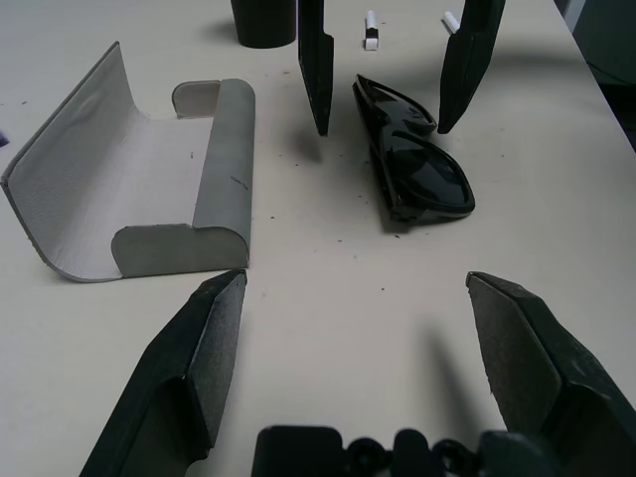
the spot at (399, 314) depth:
0.152m
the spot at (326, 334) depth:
0.147m
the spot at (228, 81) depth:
0.253m
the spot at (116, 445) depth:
0.063m
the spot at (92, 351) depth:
0.144m
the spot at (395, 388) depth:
0.131m
